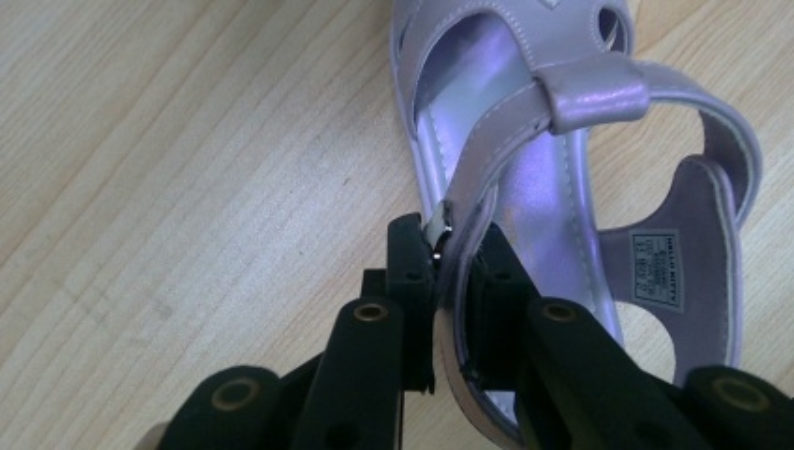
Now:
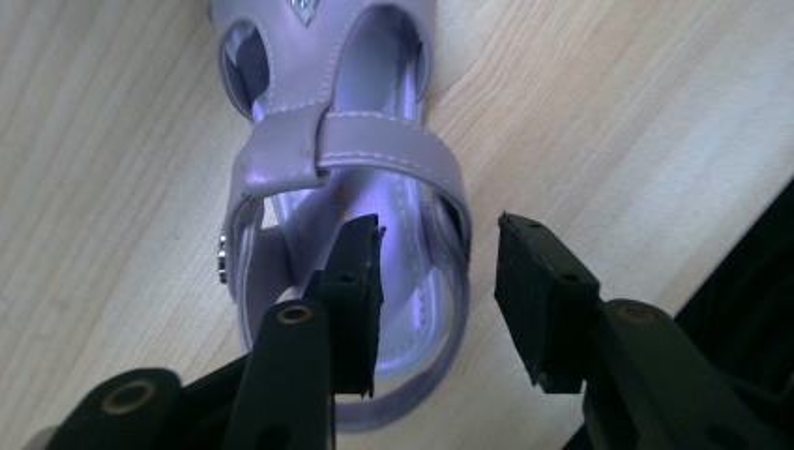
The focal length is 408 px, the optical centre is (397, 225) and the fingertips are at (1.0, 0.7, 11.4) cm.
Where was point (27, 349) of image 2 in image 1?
[120, 351]
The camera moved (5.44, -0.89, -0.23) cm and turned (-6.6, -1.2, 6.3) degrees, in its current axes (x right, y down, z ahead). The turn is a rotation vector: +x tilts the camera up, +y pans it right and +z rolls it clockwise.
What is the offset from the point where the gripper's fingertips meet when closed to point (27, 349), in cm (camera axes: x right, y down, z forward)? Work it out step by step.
Same point in image 1: (120, 351)
Lens distortion: small
With the camera's turn undone = (120, 351) rotated by (6.6, 1.2, -6.3) degrees = (153, 327)
Shift in x = 153 - 27 = 126 px
Pixels from centre = 153 - 397 = -244 px
Depth = (focal length × move right - pixels from centre × move ahead) / shift = (408 × 5.44 - (-244) × (-0.23)) / 126 = (2219.52 - 56.12) / 126 = 2163.4 / 126 = 17.2 cm
Right of the camera ≈ -15.8 cm
Down from the camera ≈ 5.3 cm
Offset = (right, down, depth) - fingertips = (-15.8, 5.3, 17.2) - (1.0, 0.7, 11.4) = (-16.8, 4.6, 5.8) cm
Would closing now pinch that exact spot? no
